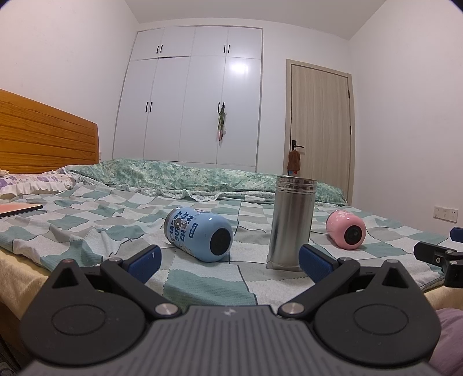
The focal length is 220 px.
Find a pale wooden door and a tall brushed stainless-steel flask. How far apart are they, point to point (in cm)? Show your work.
Pale wooden door: pixel (320, 127), depth ≈ 233.0 cm
Tall brushed stainless-steel flask: pixel (292, 223), depth ≈ 30.4 cm
Offset in the image plane ≈ 126.1 cm
Depth offset = 233.0 - 30.4 = 202.6 cm
Distance = √(offset in the image plane² + depth offset²) = √(126.1² + 202.6²) = 238.6 cm
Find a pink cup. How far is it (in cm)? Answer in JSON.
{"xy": [346, 230], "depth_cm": 42.8}
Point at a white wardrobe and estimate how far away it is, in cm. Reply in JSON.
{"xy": [191, 101], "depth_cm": 230.3}
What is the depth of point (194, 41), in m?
2.24
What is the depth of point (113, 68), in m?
1.98
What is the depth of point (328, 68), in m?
2.27
